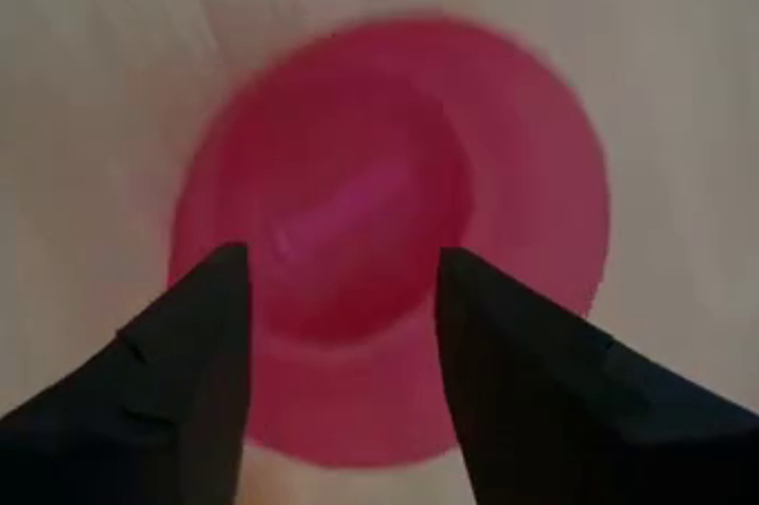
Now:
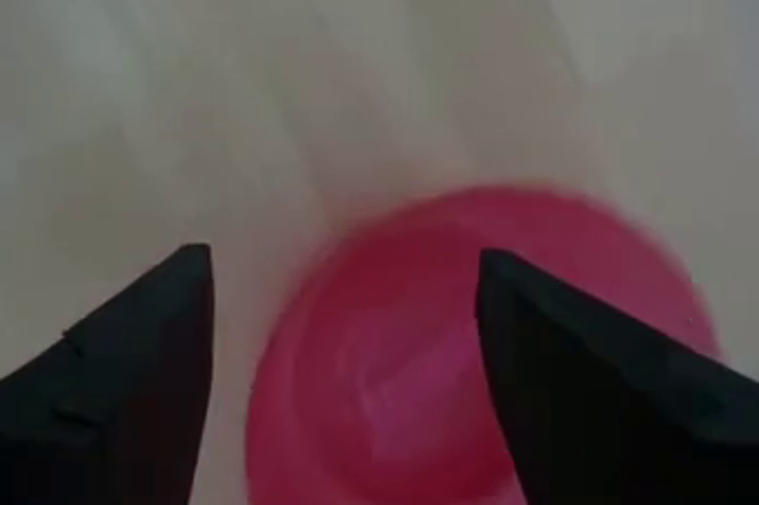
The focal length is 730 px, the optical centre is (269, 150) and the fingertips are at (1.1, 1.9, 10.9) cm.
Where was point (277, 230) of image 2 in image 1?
[176, 67]
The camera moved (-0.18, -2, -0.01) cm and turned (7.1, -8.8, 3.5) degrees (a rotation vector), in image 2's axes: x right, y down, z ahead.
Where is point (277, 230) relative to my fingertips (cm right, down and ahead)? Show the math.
In image 1: (176, 67)
Lens distortion: small
Corrected for the turn = (176, 67) rotated by (-7.1, 8.8, -3.5) degrees = (287, 161)
Shift in y = 161 − 230 = -69 px
Pixels from centre = 161 − 150 = 11 px
Depth = (focal length × move down − pixels from centre × move ahead) ÷ shift = (730 × (-2) − 11 × (-0.01)) ÷ (-69) = (-1460 − (-0.11)) ÷ (-69) = -1459.89 ÷ (-69) = 21.2 cm
Right of the camera = (x − centre x) × depth ÷ focal length = (277 − 269) × 21.2 ÷ 730 = 0.2 cm
Down from the camera = (y − centre y) × depth ÷ focal length = (230 − 150) × 21.2 ÷ 730 = 2.3 cm
Offset = (right, down, depth) − fingertips = (0.2, 2.3, 21.2) − (1.1, 1.9, 10.9) = (-0.9, 0.4, 10.3) cm
Is that point where the fingertips would close? no
